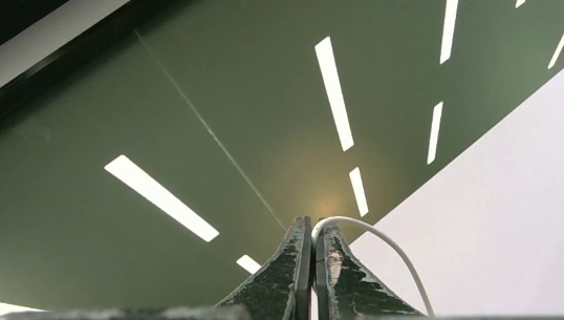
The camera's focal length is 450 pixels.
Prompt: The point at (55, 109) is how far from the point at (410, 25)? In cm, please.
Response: Looks like 98.4 cm.

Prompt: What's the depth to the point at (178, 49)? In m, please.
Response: 1.280 m, roughly.

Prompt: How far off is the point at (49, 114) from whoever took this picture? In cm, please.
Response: I'd say 125.7 cm.

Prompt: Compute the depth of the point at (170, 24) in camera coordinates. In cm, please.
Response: Estimated at 131.5 cm.

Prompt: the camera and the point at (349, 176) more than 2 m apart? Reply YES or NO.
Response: NO

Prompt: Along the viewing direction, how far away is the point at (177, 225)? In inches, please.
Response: 44.4 in or so.

